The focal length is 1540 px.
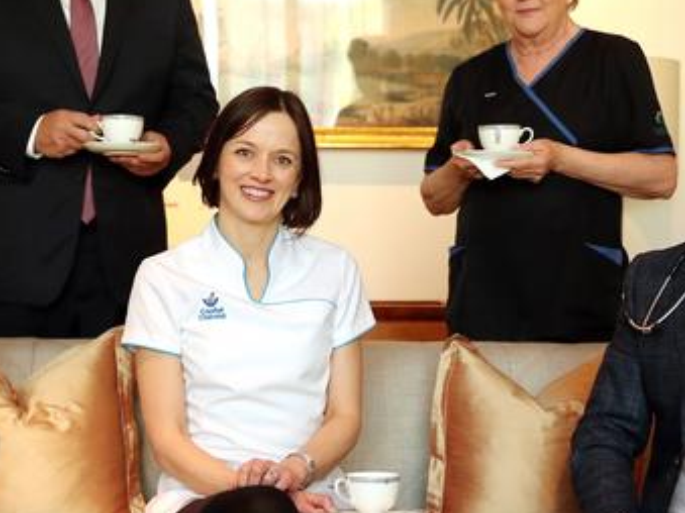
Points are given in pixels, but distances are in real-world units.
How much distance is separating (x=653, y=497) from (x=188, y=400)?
841mm

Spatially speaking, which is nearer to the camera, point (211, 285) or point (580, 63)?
point (211, 285)

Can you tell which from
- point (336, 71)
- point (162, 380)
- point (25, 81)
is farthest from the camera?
point (336, 71)

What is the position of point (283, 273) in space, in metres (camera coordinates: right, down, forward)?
(-0.11, 0.03, 2.86)

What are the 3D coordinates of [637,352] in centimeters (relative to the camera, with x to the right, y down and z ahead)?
(51, 17, 270)

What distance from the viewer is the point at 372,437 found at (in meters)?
3.11

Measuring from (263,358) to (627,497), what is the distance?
68cm

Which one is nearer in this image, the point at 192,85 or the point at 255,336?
the point at 255,336

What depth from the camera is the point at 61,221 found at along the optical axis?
10.6 feet

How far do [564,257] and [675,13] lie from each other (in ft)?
6.00

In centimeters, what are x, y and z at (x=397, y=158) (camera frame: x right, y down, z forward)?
(17, -30, 476)

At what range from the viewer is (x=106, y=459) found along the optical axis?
2.96 meters

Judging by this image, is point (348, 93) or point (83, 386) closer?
point (83, 386)

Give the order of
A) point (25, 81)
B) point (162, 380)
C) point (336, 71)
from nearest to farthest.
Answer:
point (162, 380) → point (25, 81) → point (336, 71)

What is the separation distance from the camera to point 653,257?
2726 millimetres

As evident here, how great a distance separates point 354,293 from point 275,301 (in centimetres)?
16

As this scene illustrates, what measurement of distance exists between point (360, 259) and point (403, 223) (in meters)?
0.17

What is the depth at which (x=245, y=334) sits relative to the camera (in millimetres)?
2781

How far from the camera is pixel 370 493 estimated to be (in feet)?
8.10

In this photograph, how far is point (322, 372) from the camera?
2827 millimetres

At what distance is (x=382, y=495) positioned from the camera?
247cm

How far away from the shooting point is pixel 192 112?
3.39 metres

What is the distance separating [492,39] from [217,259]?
2155mm
